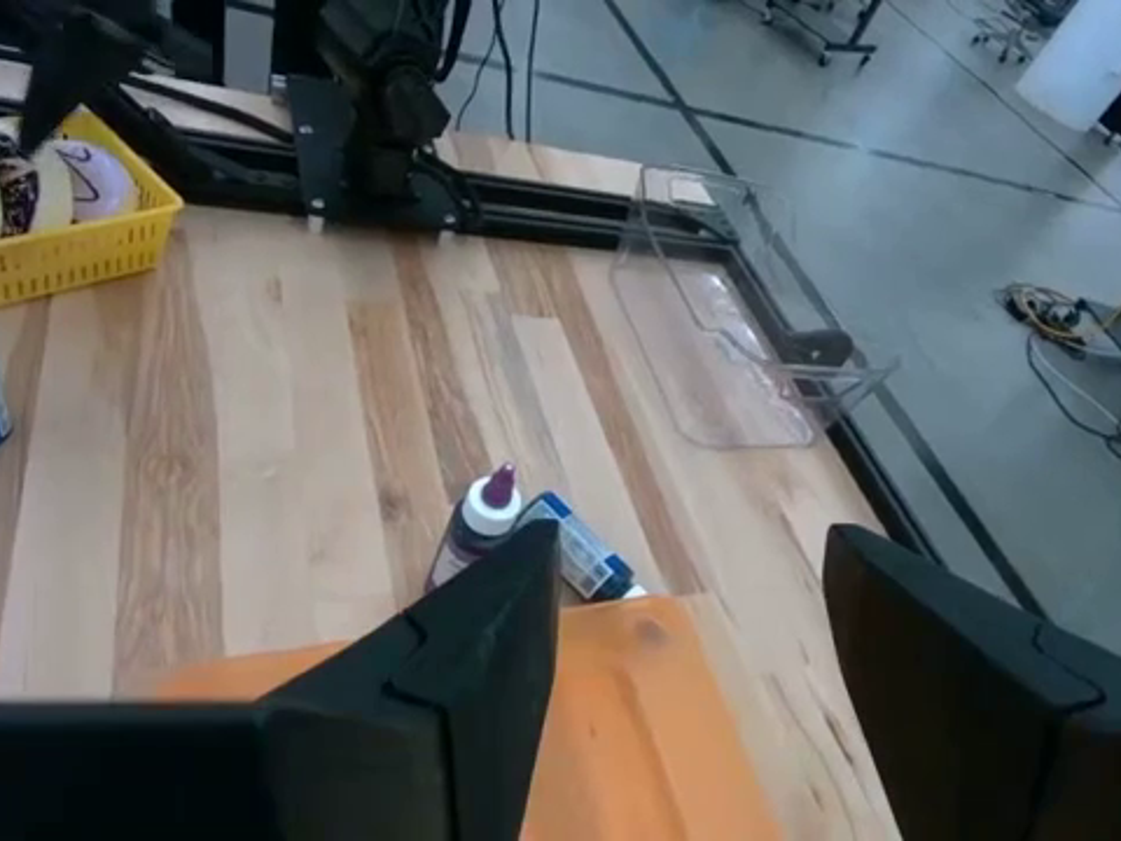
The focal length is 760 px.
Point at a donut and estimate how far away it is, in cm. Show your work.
Pixel: (33, 185)
Edge pixels: (1, 120), (46, 228)
Span in pixels = √((46 - 1)² + (228 - 120)²) = 117 px
Actual span ≈ 6.9 cm
Distance from the camera = focal length · actual span / span in pixels = 760 · 6.9 / 117 = 44.8 cm
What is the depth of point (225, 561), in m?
0.406
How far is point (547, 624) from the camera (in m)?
0.095
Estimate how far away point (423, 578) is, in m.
0.444
